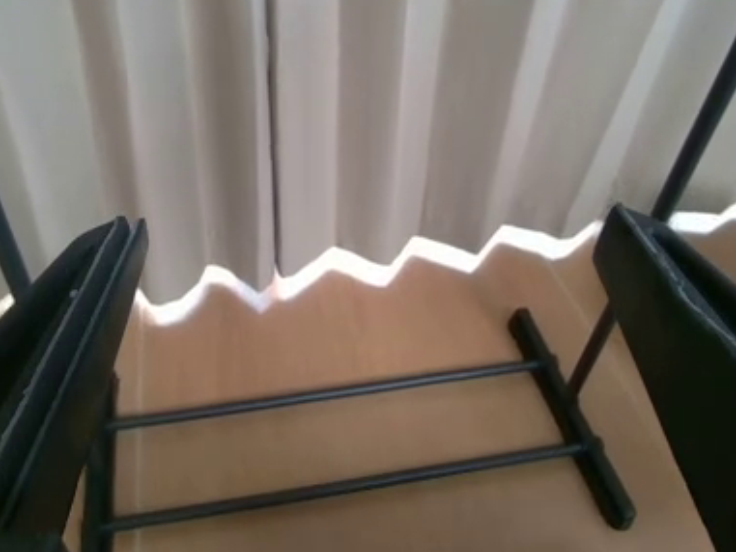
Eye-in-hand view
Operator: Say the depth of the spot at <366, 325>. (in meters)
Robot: The estimated depth of the spot at <366, 325> from the camera is 1.203 meters.
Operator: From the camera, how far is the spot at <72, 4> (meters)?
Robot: The camera is separated from the spot at <72, 4> by 0.784 meters.
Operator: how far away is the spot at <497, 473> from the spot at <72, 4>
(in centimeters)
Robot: The estimated distance from the spot at <497, 473> to the spot at <72, 4> is 91.4 centimeters.
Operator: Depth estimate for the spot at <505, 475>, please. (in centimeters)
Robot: In this image, the depth of the spot at <505, 475> is roughly 100.9 centimeters.
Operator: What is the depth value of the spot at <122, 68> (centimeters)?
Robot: Along the camera's viewing axis, the spot at <122, 68> is 83.7 centimeters out.
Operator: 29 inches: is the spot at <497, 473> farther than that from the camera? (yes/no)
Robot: Yes.
